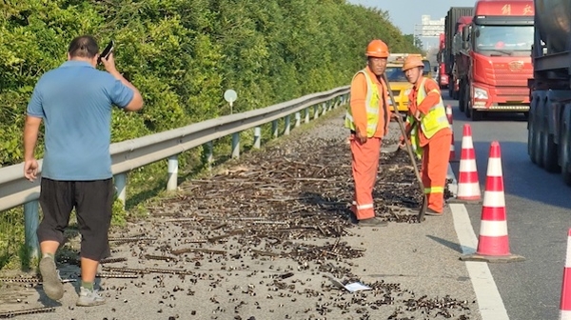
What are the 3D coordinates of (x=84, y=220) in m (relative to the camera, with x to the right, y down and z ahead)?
(-1.35, 0.40, 7.93)

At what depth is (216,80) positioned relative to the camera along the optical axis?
1948 cm

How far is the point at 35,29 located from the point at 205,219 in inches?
108

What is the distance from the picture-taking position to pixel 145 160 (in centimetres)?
1268

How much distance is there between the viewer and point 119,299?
8.12 meters

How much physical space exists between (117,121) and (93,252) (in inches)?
268

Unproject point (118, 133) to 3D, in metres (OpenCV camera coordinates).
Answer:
(-2.02, -0.32, 14.36)

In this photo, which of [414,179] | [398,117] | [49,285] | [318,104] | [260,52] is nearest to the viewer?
[49,285]

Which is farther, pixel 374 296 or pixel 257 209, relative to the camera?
pixel 257 209

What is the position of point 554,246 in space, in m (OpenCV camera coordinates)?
(2.39, 0.76, 10.52)

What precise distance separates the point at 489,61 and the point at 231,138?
11.8 meters

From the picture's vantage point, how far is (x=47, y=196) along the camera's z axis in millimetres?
7891

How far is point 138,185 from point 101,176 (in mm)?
7475

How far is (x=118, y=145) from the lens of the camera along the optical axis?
38.4 ft

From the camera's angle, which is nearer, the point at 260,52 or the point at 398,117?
the point at 398,117

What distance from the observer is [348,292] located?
834cm

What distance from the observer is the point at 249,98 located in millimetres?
23703

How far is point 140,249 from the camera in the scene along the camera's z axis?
33.4 feet

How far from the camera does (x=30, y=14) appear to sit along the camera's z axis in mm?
12469

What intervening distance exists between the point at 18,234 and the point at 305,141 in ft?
47.1

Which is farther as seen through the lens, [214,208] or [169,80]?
[169,80]

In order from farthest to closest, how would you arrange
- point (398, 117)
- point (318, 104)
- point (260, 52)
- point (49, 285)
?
point (318, 104), point (260, 52), point (398, 117), point (49, 285)

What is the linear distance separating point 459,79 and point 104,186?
31.9 meters
